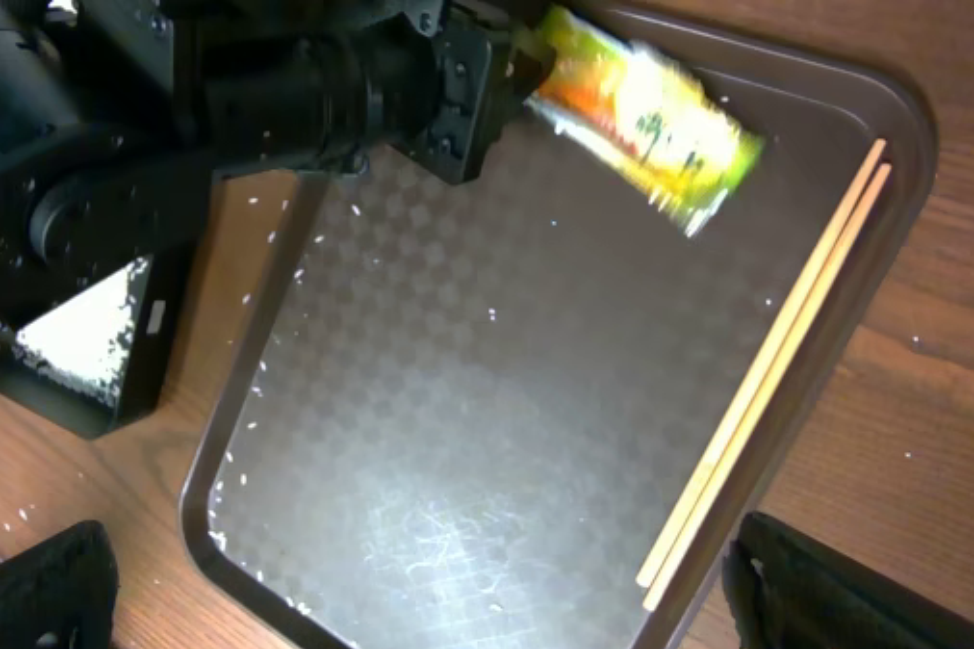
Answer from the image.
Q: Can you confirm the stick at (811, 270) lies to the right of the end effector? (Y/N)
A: Y
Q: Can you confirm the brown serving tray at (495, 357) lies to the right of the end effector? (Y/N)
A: Y
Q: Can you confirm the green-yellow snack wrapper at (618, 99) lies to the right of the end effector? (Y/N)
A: Y
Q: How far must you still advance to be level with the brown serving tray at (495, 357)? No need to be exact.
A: It's 25 centimeters.
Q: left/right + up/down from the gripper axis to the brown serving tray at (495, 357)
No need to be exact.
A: The sideways and vertical offset from the gripper's axis to the brown serving tray at (495, 357) is 5 centimeters to the right and 8 centimeters down.
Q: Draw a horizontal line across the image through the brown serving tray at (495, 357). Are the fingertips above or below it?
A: In the image, the fingertips are below the brown serving tray at (495, 357).
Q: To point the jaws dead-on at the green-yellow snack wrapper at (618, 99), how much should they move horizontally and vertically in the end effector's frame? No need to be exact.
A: Move 10 centimeters to the right and 5 centimeters up.
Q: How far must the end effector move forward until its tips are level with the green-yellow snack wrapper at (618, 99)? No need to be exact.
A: 27 centimeters ahead.
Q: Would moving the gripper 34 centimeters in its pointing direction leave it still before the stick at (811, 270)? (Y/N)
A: N
